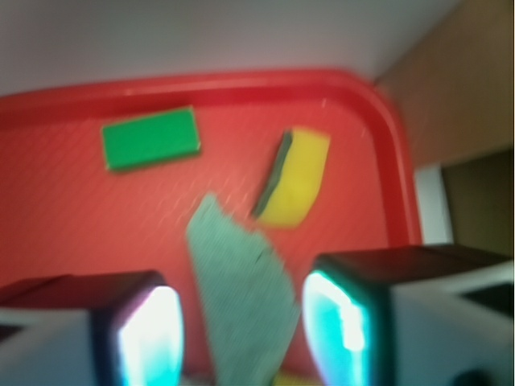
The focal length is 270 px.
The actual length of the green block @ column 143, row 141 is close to 5.8 centimeters.
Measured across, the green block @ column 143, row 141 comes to 3.0 centimeters.
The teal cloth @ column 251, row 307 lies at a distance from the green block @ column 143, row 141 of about 12.4 centimeters.
